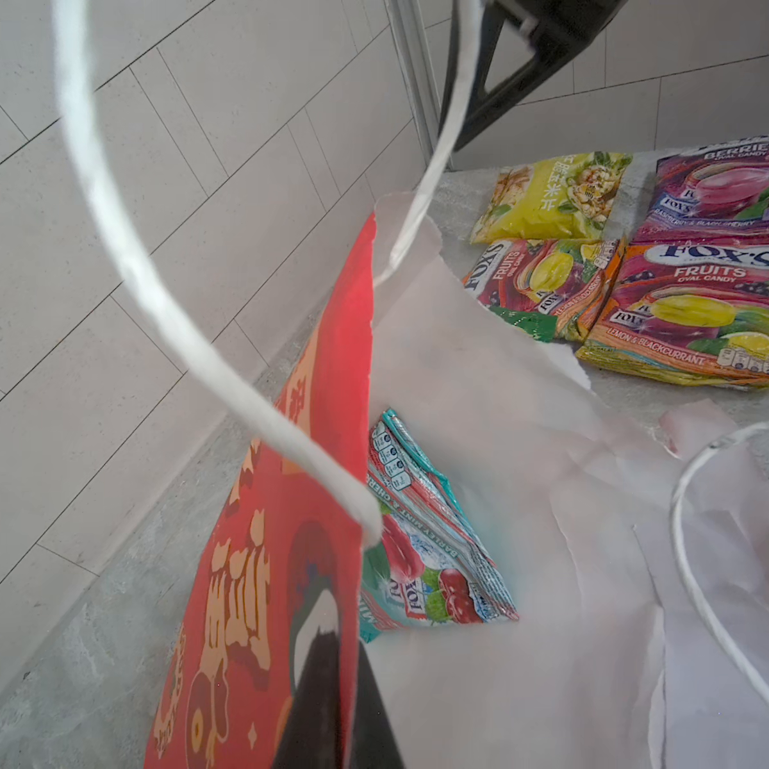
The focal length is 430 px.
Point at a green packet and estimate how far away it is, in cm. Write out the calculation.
Location: (433, 580)
Edges: (411, 436), (439, 625)
Apparent size = √((439 − 411)² + (625 − 436)²) = 191 px
Physical size ≈ 13.0 cm
Distance from the camera = focal length × physical size ÷ apparent size = 430 × 13.0 ÷ 191 = 29.3 cm
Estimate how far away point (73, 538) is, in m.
0.522
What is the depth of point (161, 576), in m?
0.449
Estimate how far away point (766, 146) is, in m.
0.423
